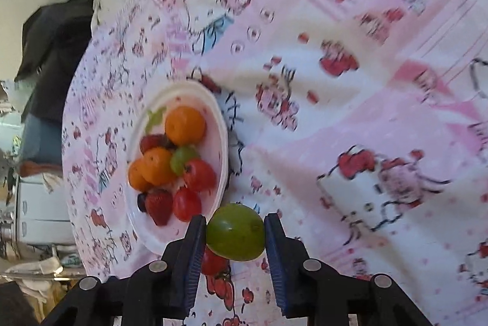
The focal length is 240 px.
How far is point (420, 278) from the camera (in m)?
0.088
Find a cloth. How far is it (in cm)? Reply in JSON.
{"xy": [378, 75], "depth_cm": 12.8}
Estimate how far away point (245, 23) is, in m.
0.204
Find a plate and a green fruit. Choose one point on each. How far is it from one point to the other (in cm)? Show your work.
Plate: pixel (187, 92), depth: about 25.7 cm
Green fruit: pixel (235, 230), depth: about 11.3 cm
Offset in the image plane: about 12.3 cm
Depth offset = 25.7 - 11.3 = 14.4 cm
Distance = sqrt(offset in the image plane^2 + depth offset^2) = sqrt(12.3^2 + 14.4^2) = 18.9 cm
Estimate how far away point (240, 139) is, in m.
0.215
